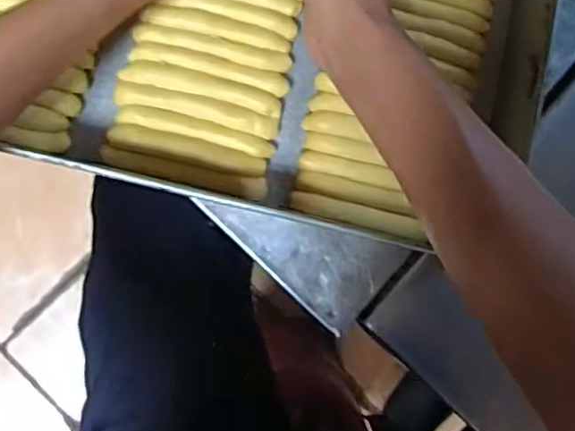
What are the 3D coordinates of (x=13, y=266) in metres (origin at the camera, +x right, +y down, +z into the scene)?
(-0.525, 0.087, 1.262)

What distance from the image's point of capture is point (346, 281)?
44.1cm

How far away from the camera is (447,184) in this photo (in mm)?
299

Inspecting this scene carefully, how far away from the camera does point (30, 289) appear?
1.265 meters

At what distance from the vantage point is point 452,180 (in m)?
0.296

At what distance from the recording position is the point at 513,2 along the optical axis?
1.389 feet

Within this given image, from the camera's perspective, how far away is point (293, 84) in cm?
41.9

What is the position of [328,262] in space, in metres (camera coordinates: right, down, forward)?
(0.030, 0.029, 0.441)

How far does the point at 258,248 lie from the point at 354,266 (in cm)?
6.7

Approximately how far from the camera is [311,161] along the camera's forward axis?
41.4 cm

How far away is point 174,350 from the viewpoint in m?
0.549

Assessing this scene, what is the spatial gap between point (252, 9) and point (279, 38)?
0.089 ft

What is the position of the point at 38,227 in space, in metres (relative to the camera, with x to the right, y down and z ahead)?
(-0.481, 0.013, 1.256)

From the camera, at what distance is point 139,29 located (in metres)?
0.404
